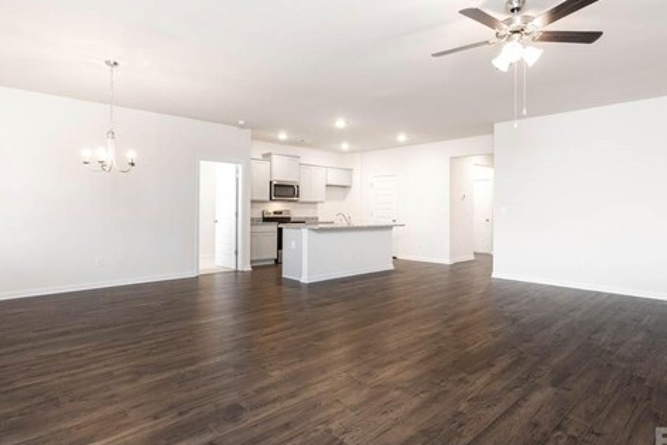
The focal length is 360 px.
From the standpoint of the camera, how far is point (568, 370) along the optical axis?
9.34 ft

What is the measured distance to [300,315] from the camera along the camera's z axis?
4383 mm

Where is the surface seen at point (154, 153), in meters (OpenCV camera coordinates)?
(-3.04, -1.20, 6.30)

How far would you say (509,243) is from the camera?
6572 mm

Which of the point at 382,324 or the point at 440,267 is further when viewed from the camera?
the point at 440,267

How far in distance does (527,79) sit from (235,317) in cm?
458

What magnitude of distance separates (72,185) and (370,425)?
221 inches

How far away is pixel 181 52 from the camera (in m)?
3.72

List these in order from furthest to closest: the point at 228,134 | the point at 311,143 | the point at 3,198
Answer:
the point at 311,143, the point at 228,134, the point at 3,198

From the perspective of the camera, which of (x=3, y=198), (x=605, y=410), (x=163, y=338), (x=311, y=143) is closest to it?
(x=605, y=410)

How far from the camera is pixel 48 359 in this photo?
3.20m

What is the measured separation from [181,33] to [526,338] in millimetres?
4369

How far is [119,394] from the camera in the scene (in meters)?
2.60

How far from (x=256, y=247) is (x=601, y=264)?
6.69 m

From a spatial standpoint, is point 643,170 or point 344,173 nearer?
point 643,170

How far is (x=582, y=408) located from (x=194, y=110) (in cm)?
620

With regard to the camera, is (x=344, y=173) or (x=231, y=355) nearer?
(x=231, y=355)

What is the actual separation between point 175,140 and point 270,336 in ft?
14.5

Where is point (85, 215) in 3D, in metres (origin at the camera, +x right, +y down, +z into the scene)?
(-3.77, -0.12, 5.71)

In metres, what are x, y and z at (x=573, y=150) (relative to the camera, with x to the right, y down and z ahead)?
(3.97, -1.20, 5.77)

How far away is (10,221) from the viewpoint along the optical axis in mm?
5136

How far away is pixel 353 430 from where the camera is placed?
7.04ft

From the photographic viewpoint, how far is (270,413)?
2.33 meters
